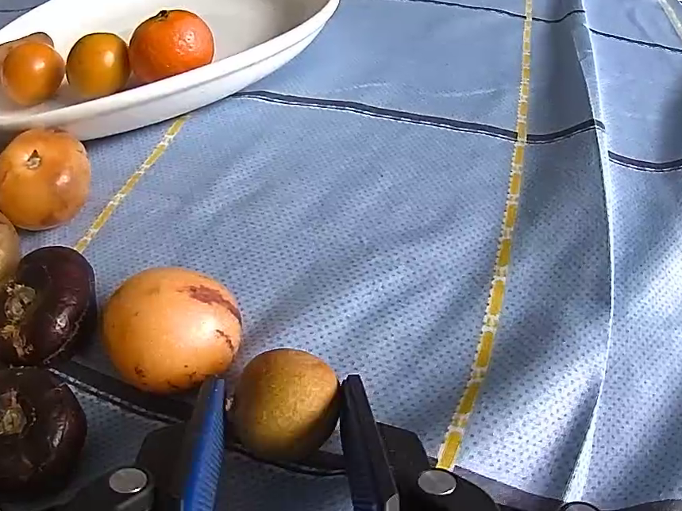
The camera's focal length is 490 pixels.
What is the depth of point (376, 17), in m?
0.30
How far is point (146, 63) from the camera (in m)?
0.23
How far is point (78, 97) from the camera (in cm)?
26.2
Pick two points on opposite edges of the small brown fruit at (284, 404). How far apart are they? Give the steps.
Actual size ≈ 2.9 cm
Edge pixels: (276, 459), (293, 349)
Size in pixels = √((293 − 276)² + (459 − 349)²) = 111 px
